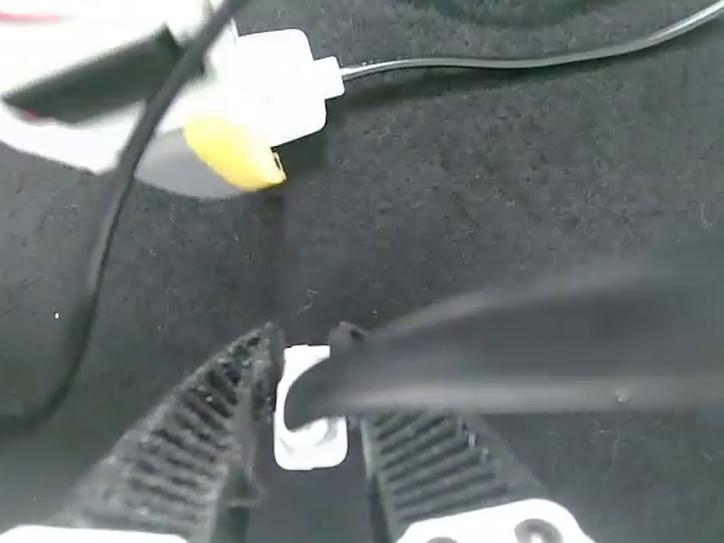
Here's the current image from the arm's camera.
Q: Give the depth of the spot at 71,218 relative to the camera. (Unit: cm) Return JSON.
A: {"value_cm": 19.2}
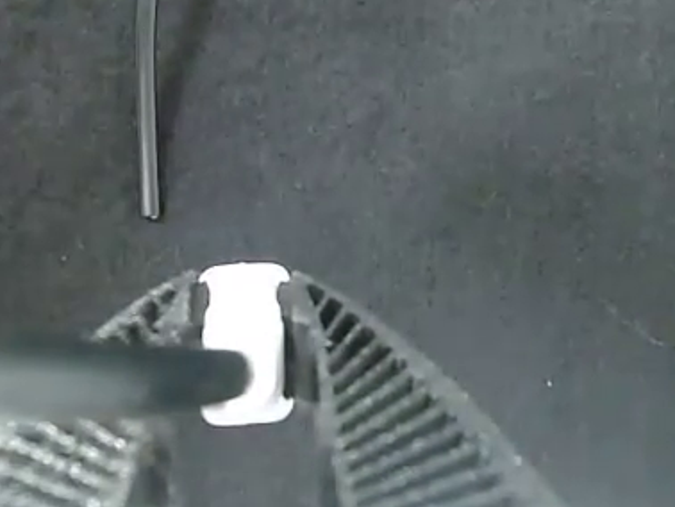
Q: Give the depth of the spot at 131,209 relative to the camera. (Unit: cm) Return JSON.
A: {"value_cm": 20.4}
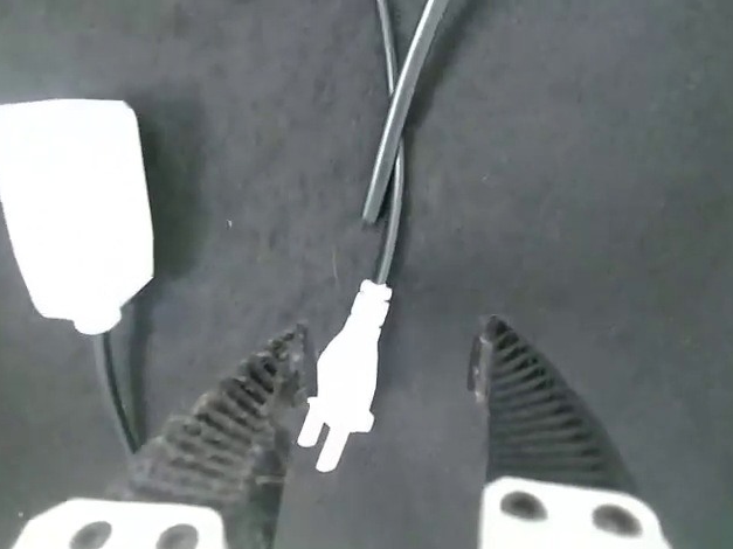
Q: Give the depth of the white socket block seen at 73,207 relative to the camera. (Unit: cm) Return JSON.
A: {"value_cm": 12.7}
